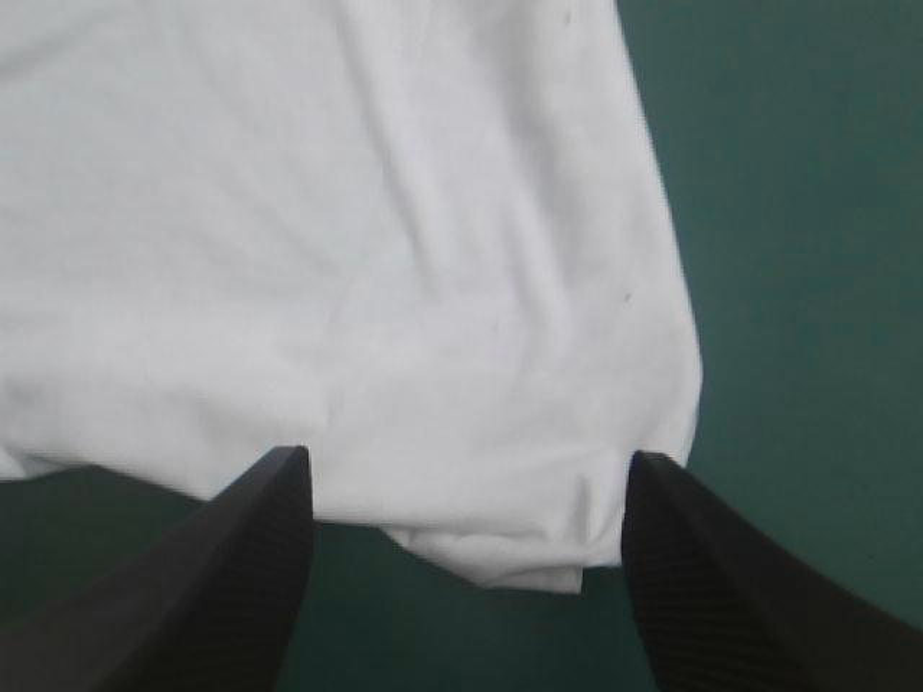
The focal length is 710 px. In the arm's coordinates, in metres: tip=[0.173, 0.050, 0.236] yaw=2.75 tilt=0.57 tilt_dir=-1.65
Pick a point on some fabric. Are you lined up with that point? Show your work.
Fabric: pixel (361, 231)
Where the gripper would land: (534, 468)
Offset right in the image ≈ -0.074 m
Offset up in the image ≈ 0.095 m
Image right, in the arm's axes = (cos(yaw), sin(yaw)) = (cos(2.75), sin(2.75)) = (-0.924, 0.382)
Image up, in the arm's axes = (-sin(yaw), cos(yaw)) = (-0.382, -0.924)
Move = offset right × image right + offset up × image up = -0.074 × (-0.924, 0.382) + 0.095 × (-0.382, -0.924) = (0.032, -0.116) m
Target = tip + move = (0.173, 0.050) + (0.032, -0.116) = (0.205, -0.066) m
Length of the move = √(0.032² + (-0.116)²) = 0.120 m
Lined up (within 0.02 m)? 0.120 ≥ 0.02, so no
